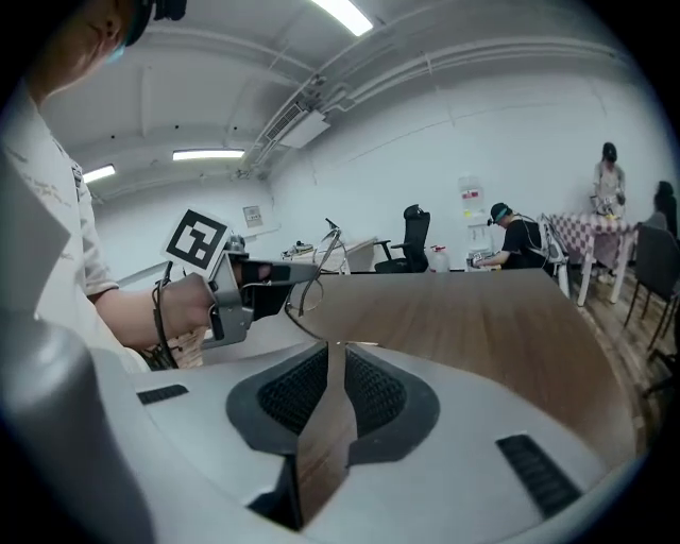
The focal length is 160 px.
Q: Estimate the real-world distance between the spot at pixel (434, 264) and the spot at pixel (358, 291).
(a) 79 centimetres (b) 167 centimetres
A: (b) 167 centimetres
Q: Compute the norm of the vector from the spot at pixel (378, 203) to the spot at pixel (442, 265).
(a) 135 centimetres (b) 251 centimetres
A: (a) 135 centimetres
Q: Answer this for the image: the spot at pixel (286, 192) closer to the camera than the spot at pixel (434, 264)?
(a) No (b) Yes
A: (a) No
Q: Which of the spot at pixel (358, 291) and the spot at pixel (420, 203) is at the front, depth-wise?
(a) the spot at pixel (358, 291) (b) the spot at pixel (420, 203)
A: (a) the spot at pixel (358, 291)
